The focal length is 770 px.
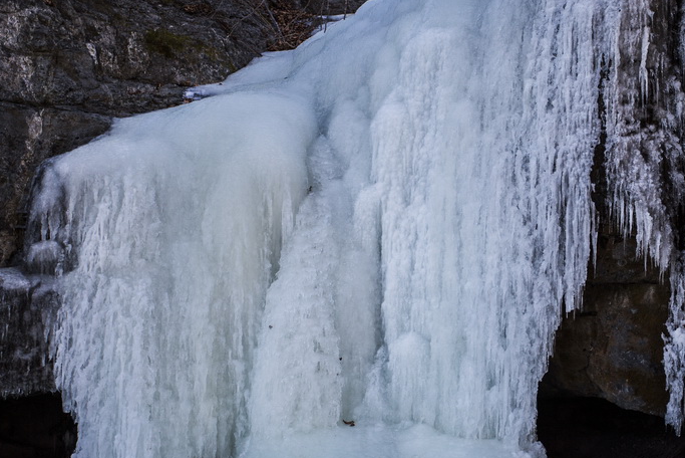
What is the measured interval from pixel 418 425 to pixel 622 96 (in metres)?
2.77

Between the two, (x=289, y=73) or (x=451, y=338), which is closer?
(x=451, y=338)

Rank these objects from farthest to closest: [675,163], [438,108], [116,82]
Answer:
[116,82] → [438,108] → [675,163]

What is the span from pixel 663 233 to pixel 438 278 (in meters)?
1.66

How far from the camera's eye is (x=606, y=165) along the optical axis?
5246 mm

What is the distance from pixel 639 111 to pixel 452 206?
1.52 meters

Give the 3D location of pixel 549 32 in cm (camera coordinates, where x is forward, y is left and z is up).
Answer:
(566, -154, 146)

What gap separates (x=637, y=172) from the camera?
5.13 metres

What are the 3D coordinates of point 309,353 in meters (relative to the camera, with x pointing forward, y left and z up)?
(5.85, 0.25, -0.94)

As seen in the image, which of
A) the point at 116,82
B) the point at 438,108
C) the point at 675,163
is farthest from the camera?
the point at 116,82

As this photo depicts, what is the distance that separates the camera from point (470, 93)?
604cm

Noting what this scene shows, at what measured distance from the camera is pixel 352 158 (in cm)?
663

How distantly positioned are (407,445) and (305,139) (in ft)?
9.13

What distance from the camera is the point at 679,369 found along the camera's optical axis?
5042 millimetres

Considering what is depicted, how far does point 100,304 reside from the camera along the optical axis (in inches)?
226

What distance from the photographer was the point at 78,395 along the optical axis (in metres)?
5.63

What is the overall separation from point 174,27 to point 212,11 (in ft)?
2.84

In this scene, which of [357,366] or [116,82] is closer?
[357,366]

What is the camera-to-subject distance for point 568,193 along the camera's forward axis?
5.35 metres

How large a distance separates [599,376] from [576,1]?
2730mm

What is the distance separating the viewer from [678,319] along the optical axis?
5046 mm

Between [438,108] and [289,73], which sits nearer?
[438,108]

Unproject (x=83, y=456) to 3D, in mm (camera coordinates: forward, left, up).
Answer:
(5523, 1814, -1600)
